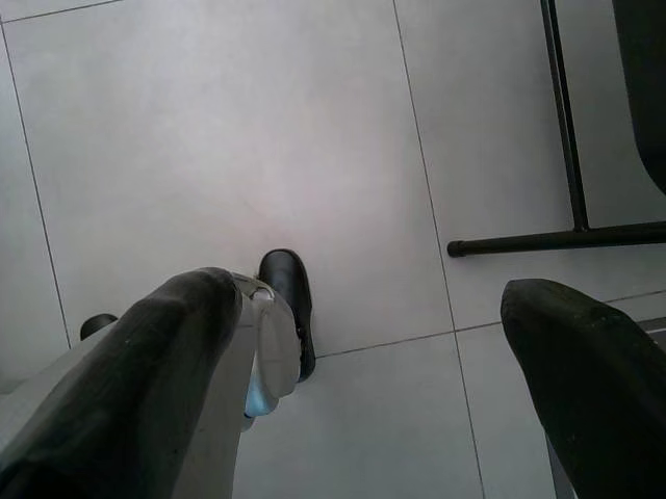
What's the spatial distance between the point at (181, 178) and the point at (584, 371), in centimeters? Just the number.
61.5

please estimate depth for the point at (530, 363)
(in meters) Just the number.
0.089

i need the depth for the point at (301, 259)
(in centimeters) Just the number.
62.7

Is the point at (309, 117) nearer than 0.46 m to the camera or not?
no

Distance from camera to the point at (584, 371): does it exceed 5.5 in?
no

